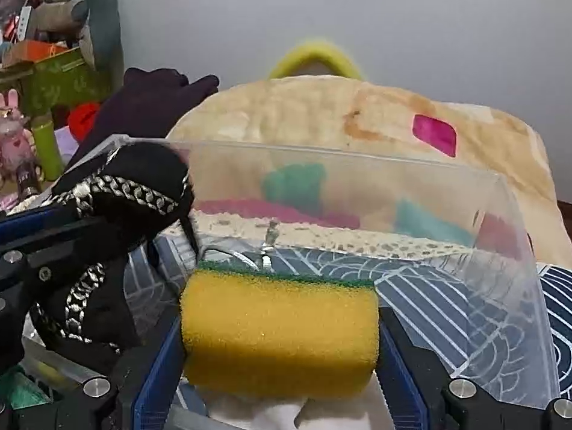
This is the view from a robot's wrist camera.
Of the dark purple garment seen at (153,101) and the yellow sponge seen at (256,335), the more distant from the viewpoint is the dark purple garment.
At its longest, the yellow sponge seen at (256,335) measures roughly 0.057 metres.
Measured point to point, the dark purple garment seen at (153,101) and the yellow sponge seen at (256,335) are 0.712 metres apart.
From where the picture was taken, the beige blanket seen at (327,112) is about 0.622 metres away.
